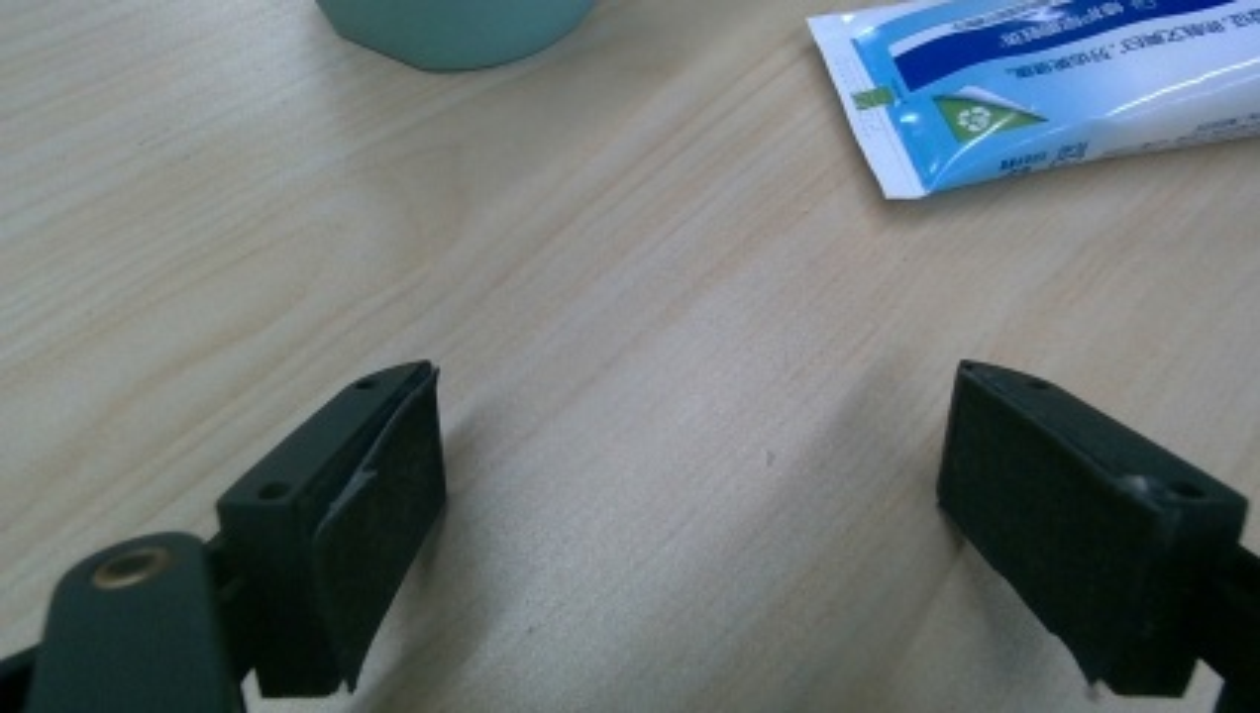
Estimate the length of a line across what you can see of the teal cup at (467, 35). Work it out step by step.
Actual span ≈ 5.1 cm
Endpoints: (346, 35), (560, 35)
Apparent span = 560 − 346 = 214 px
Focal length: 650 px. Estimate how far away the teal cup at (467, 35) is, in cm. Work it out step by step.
Depth = focal length × actual span / apparent span = 650 × 5.1 / 214 = 15.5 cm
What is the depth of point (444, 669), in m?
0.093
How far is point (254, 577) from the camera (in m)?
0.061
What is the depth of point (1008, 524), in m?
0.076
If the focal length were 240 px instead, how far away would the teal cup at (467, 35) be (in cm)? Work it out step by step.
Depth = focal length × actual span / apparent span = 240 × 5.1 / 214 = 5.7 cm
